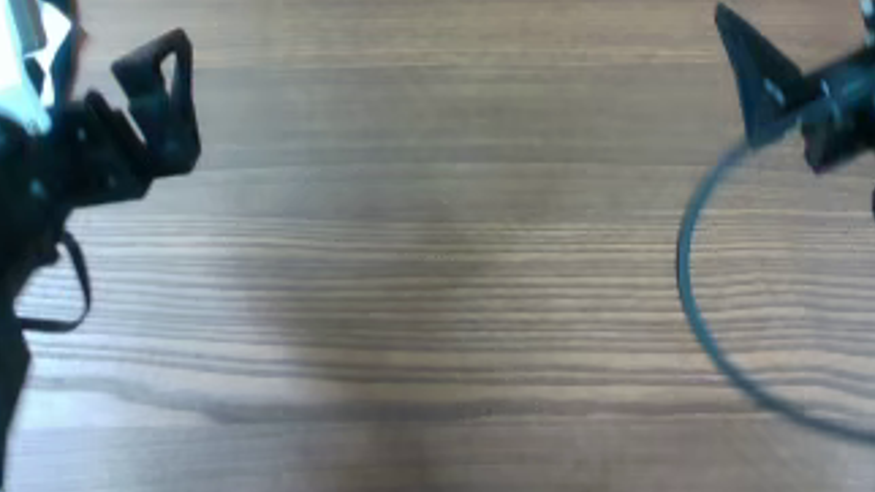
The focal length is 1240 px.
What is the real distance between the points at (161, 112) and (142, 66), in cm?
2.5
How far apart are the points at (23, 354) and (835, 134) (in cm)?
40.1
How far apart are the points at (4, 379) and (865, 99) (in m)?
0.419
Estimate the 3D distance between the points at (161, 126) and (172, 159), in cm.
2.2
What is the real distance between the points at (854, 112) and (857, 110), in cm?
0.2
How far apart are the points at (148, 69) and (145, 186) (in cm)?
6.4
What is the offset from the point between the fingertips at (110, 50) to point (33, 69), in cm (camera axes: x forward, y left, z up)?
1.0, 4.7, -1.0
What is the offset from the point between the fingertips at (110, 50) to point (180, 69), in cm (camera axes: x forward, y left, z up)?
-3.0, -4.7, -1.2
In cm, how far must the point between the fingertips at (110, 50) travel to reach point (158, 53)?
7.6
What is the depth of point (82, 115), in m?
0.608
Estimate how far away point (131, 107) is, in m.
0.631
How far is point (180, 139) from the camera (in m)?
0.641
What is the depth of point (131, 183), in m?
0.634
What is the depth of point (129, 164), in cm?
63.1
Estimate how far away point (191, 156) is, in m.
0.650
